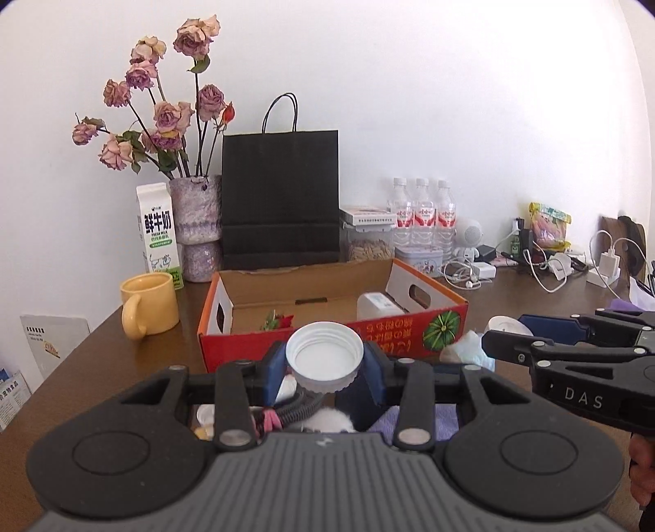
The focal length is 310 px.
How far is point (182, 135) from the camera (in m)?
0.51
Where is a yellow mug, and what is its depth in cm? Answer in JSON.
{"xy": [148, 300], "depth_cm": 41.3}
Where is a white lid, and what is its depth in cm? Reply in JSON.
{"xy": [324, 351], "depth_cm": 13.7}
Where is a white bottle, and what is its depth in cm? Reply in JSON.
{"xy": [424, 206], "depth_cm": 73.4}
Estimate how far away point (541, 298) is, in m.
0.55
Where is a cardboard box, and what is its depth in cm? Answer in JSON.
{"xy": [321, 292], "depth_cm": 56.1}
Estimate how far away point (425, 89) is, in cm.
68.3
